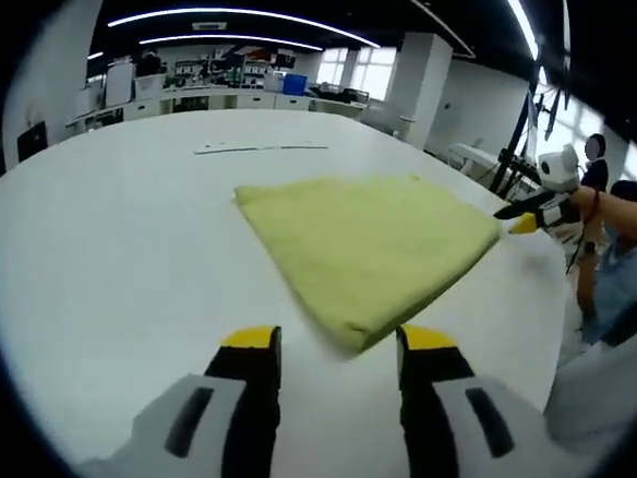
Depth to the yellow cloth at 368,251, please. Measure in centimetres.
21.8 centimetres.
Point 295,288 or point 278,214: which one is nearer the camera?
Point 295,288.
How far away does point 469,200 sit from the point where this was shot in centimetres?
42.4 centimetres.
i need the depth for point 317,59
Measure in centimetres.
578.6 centimetres.
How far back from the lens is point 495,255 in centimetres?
25.8 centimetres.
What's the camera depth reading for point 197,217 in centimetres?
21.7 centimetres.
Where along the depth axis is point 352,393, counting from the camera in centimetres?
11.2 centimetres.
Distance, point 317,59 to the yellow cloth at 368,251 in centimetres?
802.8 centimetres.
